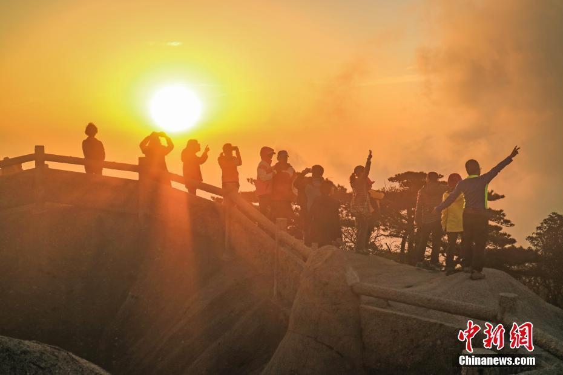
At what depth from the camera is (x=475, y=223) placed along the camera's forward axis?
10.4 metres

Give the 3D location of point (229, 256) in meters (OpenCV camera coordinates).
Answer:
(-1.22, 1.64, 13.75)

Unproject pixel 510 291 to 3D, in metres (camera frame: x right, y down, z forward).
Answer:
(3.96, 1.80, 10.09)

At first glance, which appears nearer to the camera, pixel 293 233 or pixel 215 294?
pixel 215 294

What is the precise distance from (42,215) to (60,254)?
5.06ft

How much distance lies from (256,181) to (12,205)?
755 cm

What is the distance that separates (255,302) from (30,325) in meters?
5.53

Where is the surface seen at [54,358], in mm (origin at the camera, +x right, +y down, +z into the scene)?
(-2411, 1814, 6180)

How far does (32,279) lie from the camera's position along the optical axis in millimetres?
14516

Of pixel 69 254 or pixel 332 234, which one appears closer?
pixel 332 234

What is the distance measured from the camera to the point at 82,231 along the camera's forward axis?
15688mm

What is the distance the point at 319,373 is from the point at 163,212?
343 inches

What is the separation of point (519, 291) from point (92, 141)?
11.7 metres

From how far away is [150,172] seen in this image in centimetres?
1561

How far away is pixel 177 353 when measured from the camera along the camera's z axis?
11.5m

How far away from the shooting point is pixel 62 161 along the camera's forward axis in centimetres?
1636

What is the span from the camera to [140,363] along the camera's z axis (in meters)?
11.9

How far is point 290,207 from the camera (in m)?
13.2

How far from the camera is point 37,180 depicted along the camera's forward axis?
1627cm

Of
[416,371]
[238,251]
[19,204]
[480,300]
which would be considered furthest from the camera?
[19,204]

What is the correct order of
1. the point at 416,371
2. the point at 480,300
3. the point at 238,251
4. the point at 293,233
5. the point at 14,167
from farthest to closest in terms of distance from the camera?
the point at 293,233 → the point at 14,167 → the point at 238,251 → the point at 480,300 → the point at 416,371

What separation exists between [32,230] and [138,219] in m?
2.86
